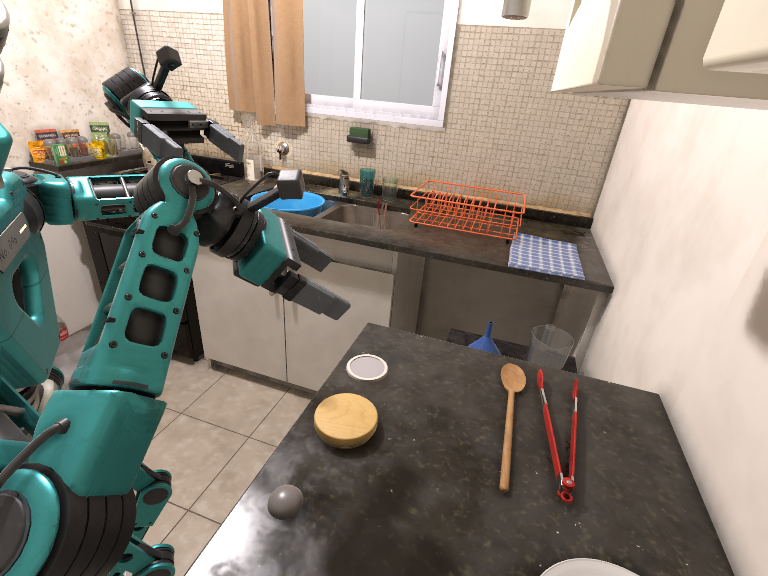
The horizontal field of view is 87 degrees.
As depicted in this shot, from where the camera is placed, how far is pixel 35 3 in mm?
1702

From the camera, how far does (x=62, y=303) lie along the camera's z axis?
2076 millimetres

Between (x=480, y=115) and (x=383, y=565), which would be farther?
(x=480, y=115)

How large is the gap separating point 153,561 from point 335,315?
768 mm

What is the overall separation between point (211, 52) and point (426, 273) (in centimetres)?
152.2

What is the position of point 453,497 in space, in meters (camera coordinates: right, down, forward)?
(0.095, 0.285, 0.548)

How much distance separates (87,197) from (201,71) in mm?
1576

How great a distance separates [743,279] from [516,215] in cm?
124.4

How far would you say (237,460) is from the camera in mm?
1617

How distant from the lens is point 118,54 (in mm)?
2080

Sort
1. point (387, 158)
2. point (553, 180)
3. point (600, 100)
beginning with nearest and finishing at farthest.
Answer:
point (600, 100) < point (553, 180) < point (387, 158)

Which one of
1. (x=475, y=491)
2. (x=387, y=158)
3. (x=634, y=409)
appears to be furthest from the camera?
(x=387, y=158)

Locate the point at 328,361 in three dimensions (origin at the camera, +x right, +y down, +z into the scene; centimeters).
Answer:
(-24.6, 32.6, 178.3)

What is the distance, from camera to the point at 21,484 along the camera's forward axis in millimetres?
263

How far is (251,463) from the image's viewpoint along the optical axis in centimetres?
161.0

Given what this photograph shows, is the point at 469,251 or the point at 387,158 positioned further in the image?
the point at 387,158

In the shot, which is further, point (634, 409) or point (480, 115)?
point (480, 115)

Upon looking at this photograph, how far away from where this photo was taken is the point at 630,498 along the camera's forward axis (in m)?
0.568

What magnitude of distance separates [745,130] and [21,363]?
1200 mm

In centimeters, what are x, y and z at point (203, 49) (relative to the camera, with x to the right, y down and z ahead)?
(-88.8, -117.3, 197.9)

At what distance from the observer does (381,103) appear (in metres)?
1.823

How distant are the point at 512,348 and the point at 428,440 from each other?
0.829 meters

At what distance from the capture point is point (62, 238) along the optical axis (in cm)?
200.8
